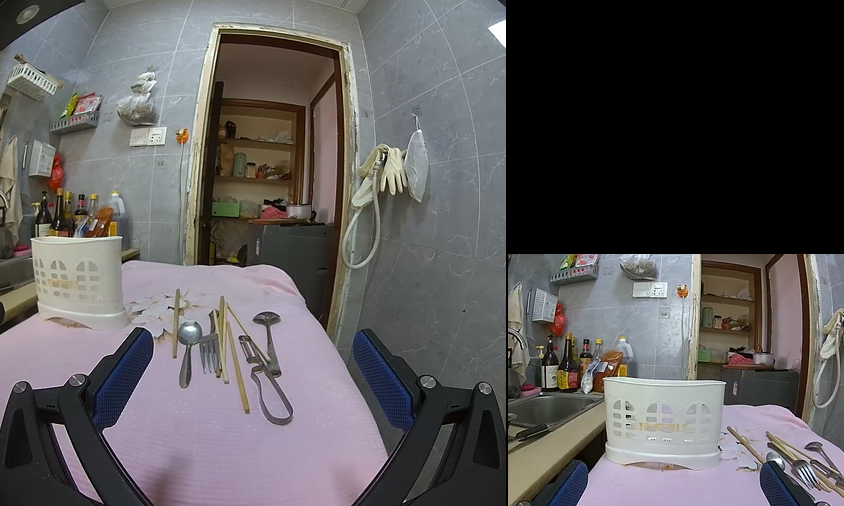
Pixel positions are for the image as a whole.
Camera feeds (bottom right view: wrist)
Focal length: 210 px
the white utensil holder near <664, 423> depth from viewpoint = 0.29 m
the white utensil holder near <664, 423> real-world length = 0.18 m
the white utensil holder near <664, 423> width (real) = 0.12 m
